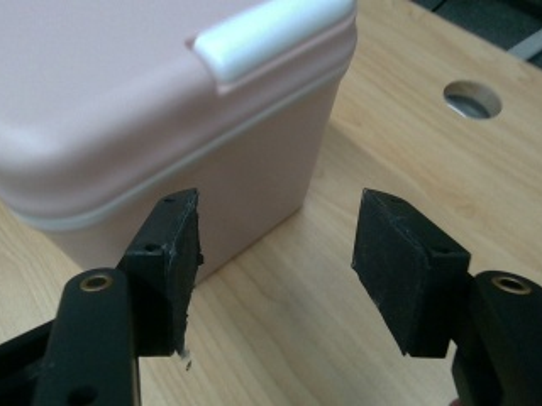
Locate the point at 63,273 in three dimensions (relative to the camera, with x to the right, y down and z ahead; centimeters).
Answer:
(-13.8, 4.7, 23.3)

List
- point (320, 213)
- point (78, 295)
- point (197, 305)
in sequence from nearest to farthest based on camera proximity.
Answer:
point (78, 295), point (197, 305), point (320, 213)

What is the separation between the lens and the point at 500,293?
68mm

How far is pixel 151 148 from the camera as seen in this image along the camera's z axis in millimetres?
118

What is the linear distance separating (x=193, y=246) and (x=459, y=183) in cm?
25.8

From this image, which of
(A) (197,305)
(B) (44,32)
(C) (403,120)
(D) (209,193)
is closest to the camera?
(B) (44,32)

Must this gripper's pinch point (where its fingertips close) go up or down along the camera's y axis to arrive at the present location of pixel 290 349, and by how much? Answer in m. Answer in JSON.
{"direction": "down", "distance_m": 0.080}

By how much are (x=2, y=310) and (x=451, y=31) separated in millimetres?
472

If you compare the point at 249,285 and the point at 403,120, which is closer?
the point at 249,285

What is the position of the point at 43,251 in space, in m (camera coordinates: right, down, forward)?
(-0.157, 0.033, 0.241)

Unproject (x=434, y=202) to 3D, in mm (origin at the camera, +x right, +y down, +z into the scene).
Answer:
(120, -1, 282)

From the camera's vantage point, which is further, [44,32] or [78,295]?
[44,32]

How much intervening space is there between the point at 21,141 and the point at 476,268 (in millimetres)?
267

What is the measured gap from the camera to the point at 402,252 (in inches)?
3.27

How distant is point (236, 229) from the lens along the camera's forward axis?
0.210 metres

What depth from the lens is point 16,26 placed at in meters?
0.121

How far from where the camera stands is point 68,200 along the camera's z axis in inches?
4.29

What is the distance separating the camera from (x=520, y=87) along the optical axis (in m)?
0.358

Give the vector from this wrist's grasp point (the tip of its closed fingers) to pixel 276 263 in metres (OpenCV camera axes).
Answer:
(0.004, 0.034, 0.134)

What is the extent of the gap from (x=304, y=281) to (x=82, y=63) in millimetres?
180

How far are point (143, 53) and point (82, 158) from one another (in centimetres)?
4.1

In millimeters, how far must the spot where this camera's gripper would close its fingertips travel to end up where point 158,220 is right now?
39

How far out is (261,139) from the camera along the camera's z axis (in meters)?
0.156

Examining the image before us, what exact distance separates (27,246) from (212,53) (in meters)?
0.208

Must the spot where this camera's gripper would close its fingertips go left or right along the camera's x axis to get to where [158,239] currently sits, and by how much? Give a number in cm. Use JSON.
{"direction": "left", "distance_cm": 2.3}

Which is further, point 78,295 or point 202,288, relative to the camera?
point 202,288

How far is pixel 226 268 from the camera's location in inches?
9.55
